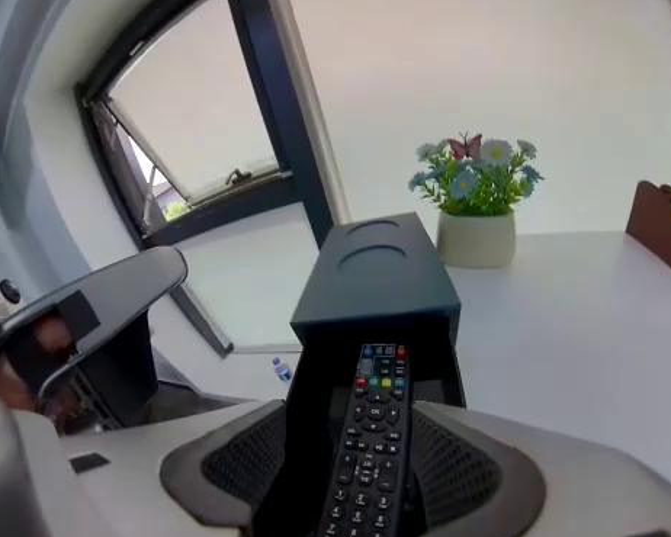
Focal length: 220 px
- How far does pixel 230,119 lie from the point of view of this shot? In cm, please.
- Roughly 77.8 cm.
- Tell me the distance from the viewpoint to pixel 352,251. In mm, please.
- Roughly 283 mm.
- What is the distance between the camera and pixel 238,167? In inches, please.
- Roughly 37.6 in.
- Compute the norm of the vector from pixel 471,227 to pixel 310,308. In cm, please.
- Roughly 24.0 cm.
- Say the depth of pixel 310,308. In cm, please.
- Roughly 20.1 cm.
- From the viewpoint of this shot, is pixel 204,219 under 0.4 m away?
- No.
